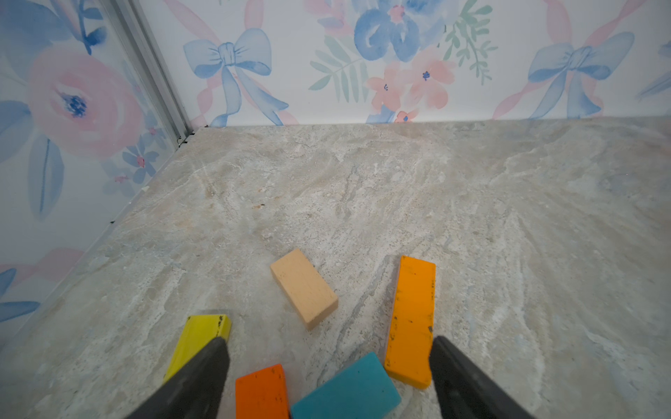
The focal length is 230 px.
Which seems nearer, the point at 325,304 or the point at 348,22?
the point at 325,304

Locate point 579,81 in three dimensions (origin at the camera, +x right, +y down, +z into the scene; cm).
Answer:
(41.7, -20.5, 39.3)

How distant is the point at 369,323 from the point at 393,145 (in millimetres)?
254

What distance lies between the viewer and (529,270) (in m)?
0.203

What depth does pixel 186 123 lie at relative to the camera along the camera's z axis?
1.467ft

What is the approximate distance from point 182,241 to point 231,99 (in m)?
0.288

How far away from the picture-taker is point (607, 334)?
16.7 cm

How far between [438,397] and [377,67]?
0.418 metres

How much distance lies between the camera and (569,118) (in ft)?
1.405

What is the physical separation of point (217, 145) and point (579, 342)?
44.9cm

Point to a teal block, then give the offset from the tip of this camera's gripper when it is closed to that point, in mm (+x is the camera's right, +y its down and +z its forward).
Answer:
(346, 393), offset (9, 50, 44)

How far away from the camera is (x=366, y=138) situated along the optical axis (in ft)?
1.209

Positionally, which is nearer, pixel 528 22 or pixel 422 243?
pixel 422 243

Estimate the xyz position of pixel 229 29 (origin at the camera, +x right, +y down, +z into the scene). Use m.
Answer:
(-0.155, -0.264, 0.360)

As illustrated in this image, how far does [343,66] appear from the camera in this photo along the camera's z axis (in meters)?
0.388

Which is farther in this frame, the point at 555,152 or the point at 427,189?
the point at 555,152

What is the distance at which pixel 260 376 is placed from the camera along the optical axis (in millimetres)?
146

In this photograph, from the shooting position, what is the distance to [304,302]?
0.583ft
